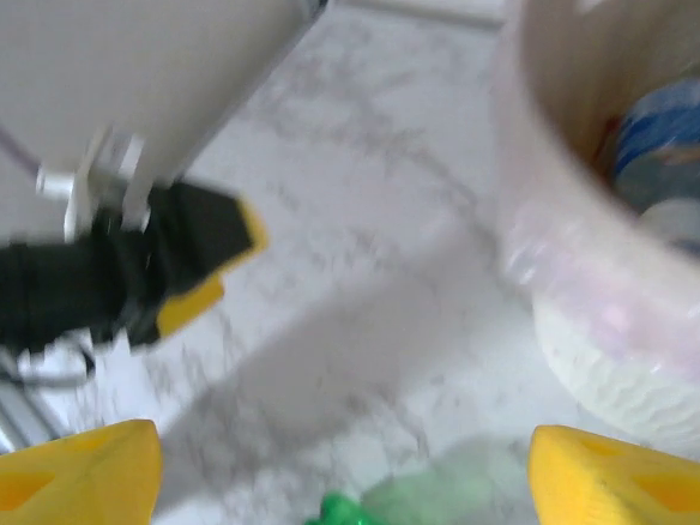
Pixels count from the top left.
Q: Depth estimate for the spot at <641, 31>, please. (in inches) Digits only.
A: 11.5
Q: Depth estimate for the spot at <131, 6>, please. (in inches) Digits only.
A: 23.7
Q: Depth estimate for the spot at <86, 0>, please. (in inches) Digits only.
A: 22.0
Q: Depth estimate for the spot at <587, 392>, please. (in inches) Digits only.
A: 13.9
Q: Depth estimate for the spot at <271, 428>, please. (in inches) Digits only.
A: 18.2
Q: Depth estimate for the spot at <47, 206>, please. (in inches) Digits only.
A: 24.3
